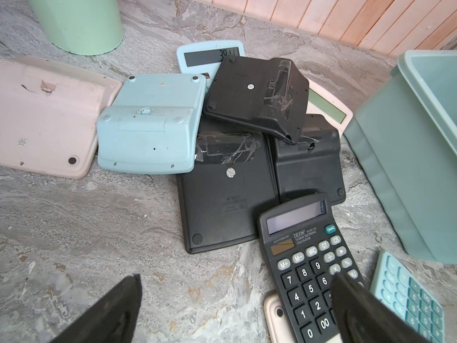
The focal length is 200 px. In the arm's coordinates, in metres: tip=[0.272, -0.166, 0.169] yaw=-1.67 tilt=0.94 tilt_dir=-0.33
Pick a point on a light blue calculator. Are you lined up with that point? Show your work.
Light blue calculator: at (148, 126)
Where the gripper would land if it went straight down: (196, 273)
Error right in the image ~ -0.070 m
Error up in the image ~ 0.140 m
Image right, in the arm's axes = (cos(yaw), sin(yaw)) = (cos(-1.67), sin(-1.67)) = (-0.099, -0.995)
Image up, in the arm's axes = (-sin(yaw), cos(yaw)) = (0.995, -0.099)
Move = error right * image right + error up * image up = -0.070 * (-0.099, -0.995) + 0.140 * (0.995, -0.099) = (0.146, 0.056) m
Target = tip + move = (0.272, -0.166) + (0.146, 0.056) = (0.418, -0.110) m
Length of the move = sqrt(0.146**2 + 0.056**2) = 0.156 m
Lined up (within 0.02 m)? 0.156 >= 0.02, so no
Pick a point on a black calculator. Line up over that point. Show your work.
Black calculator: at (305, 252)
Where the gripper would land if it went straight down: (196, 273)
Error right in the image ~ 0.129 m
Error up in the image ~ 0.020 m
Image right, in the arm's axes = (cos(yaw), sin(yaw)) = (cos(-1.67), sin(-1.67)) = (-0.099, -0.995)
Image up, in the arm's axes = (-sin(yaw), cos(yaw)) = (0.995, -0.099)
Move = error right * image right + error up * image up = 0.129 * (-0.099, -0.995) + 0.020 * (0.995, -0.099) = (0.007, -0.130) m
Target = tip + move = (0.272, -0.166) + (0.007, -0.130) = (0.279, -0.296) m
Length of the move = sqrt(0.007**2 + (-0.130)**2) = 0.130 m
Lined up before moving (within 0.02 m)? 0.130 >= 0.02, so no
